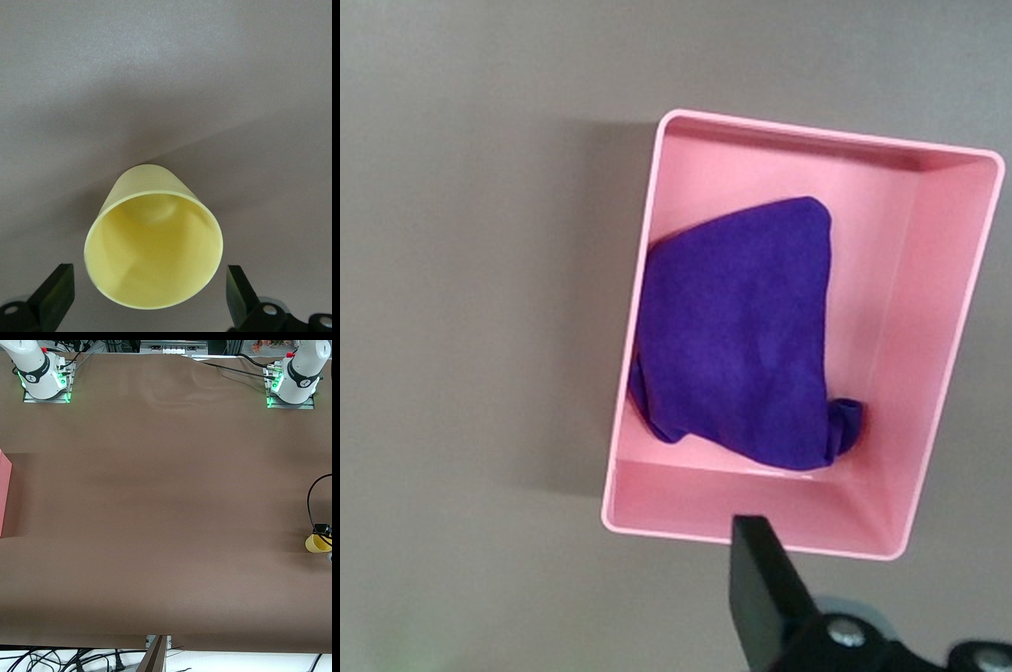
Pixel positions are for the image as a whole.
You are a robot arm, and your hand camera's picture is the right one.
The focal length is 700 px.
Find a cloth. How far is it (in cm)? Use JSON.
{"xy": [740, 336], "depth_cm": 57.7}
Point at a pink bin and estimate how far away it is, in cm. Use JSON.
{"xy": [944, 327], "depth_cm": 51.7}
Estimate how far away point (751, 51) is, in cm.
55.2
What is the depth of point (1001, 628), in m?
0.672
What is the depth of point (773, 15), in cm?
54.6
